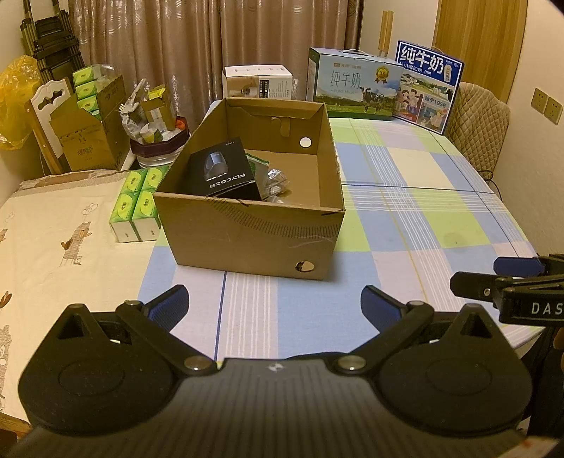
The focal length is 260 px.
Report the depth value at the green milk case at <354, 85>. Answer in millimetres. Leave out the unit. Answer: 672
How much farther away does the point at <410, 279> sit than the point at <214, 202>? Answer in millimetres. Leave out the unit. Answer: 86
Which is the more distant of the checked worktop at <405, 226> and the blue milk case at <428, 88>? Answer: blue milk case
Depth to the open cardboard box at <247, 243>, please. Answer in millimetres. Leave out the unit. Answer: 310
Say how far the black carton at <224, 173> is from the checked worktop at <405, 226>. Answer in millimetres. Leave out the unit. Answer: 330
